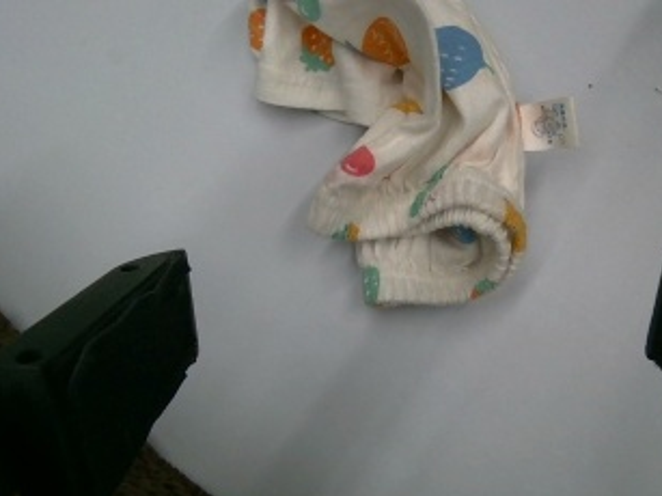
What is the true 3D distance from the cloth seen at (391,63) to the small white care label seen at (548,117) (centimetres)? That's roughly 7 cm.
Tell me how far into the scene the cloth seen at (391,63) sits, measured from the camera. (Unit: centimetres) It's roughly 20 cm from the lens.
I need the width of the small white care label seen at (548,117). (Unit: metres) Probably around 0.02 m.
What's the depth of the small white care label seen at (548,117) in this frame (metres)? Around 0.19 m.
